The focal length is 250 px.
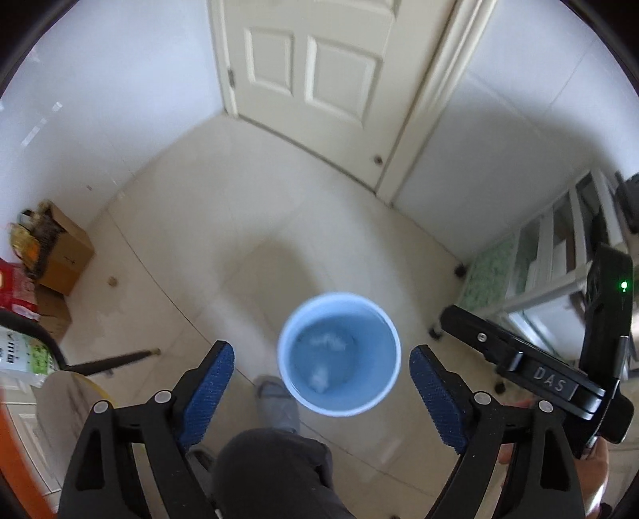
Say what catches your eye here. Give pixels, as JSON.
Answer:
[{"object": "closed door", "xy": [312, 67]}, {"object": "grey slipper", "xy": [277, 403]}, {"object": "white cabinet", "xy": [530, 259]}, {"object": "cardboard box", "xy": [65, 247]}, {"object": "light blue bin", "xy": [375, 351]}]

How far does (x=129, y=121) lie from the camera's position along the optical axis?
0.56 m
